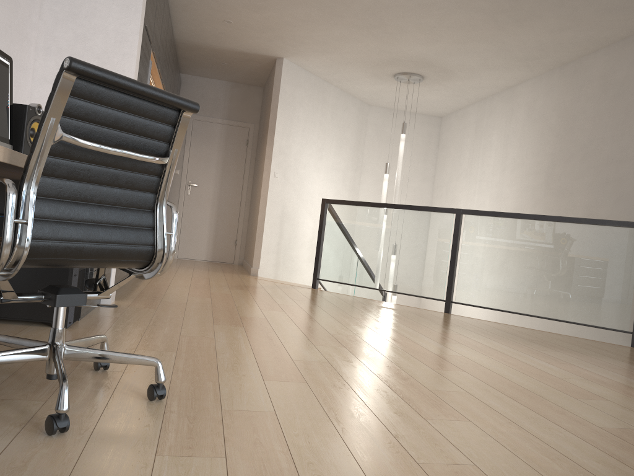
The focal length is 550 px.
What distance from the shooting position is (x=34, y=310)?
8.82 feet

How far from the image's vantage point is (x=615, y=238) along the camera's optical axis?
178 inches

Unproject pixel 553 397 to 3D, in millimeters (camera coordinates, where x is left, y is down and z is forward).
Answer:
(-1073, 722, 2487)

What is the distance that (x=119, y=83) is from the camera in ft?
4.98

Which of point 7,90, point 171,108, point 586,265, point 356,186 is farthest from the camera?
point 356,186

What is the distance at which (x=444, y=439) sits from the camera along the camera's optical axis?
178 cm

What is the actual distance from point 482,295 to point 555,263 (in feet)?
2.30

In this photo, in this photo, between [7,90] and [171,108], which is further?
[7,90]

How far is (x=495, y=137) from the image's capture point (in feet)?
23.3

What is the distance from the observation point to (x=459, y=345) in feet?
11.6

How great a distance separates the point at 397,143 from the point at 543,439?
7.20 m

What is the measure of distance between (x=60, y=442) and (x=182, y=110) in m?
1.02

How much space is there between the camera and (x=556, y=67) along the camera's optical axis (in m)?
5.97

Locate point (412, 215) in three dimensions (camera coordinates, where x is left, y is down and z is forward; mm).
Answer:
(-953, -227, 5504)

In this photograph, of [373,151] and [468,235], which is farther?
[373,151]

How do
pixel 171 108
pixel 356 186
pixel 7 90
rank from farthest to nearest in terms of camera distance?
pixel 356 186 > pixel 7 90 > pixel 171 108

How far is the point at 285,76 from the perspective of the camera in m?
6.79

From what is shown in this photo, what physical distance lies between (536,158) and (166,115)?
533 cm

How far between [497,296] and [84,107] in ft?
14.0

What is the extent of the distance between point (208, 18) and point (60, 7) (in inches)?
97.0

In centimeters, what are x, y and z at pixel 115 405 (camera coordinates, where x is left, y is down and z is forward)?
(64, 53, 174)

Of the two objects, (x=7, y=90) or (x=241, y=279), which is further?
(x=241, y=279)

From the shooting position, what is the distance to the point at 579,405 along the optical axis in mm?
2396
